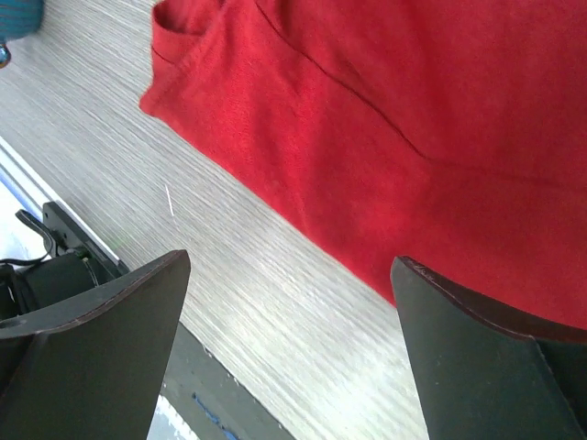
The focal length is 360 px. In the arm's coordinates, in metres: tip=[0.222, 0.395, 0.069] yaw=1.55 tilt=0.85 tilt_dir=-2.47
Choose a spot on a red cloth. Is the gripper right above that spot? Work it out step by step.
Red cloth: pixel (402, 127)
Spot straight below the gripper: (341, 236)
Error right in the picture ≈ 0.028 m
Error up in the picture ≈ 0.055 m
Picture right, in the arm's axes = (cos(yaw), sin(yaw)) = (cos(1.55), sin(1.55)) = (0.021, 1.000)
Picture up, in the arm's axes = (-sin(yaw), cos(yaw)) = (-1.000, 0.021)
Move = error right · picture right + error up · picture up = 0.028 · (0.021, 1.000) + 0.055 · (-1.000, 0.021) = (-0.054, 0.029) m
Target = tip + move = (0.222, 0.395) + (-0.054, 0.029) = (0.168, 0.424) m
Distance to move = √((-0.054)² + 0.029²) = 0.061 m
Lined up (within 0.02 m)? 0.061 ≥ 0.02, so no
